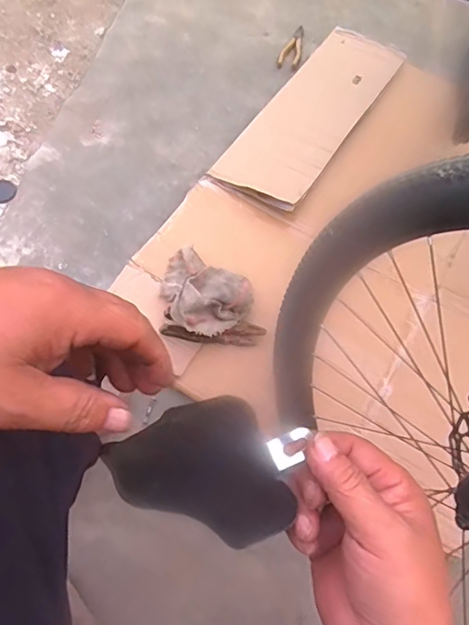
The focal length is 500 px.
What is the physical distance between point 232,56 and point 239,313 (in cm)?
70.5

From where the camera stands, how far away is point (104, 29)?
1.22m

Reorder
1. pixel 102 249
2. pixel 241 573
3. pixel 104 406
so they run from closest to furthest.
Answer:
pixel 104 406 < pixel 241 573 < pixel 102 249

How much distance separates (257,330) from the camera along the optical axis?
2.775 ft

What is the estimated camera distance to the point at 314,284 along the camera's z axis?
0.58m

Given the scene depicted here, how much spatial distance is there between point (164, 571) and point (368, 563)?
0.56 m

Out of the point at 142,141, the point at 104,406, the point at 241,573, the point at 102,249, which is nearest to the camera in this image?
the point at 104,406

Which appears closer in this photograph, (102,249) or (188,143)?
(102,249)

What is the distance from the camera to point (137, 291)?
2.849ft

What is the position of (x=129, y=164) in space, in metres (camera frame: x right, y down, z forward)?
(-0.220, -0.310, 1.042)

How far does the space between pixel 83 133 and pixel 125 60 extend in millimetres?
237

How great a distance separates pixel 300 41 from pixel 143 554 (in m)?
1.15

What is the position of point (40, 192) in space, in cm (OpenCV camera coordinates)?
(-39.6, -24.5, 101.6)

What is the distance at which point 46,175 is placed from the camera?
3.394 feet

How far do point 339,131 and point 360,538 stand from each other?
93.4 cm

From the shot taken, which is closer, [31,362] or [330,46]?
[31,362]

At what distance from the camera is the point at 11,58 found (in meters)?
1.19

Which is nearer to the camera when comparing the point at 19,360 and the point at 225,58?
the point at 19,360

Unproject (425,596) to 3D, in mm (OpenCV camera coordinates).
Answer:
(94, 140, 245)

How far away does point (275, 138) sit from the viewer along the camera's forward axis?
1.03 metres

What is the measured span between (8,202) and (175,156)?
1.155 feet

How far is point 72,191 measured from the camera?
3.341ft

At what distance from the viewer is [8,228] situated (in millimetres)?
980
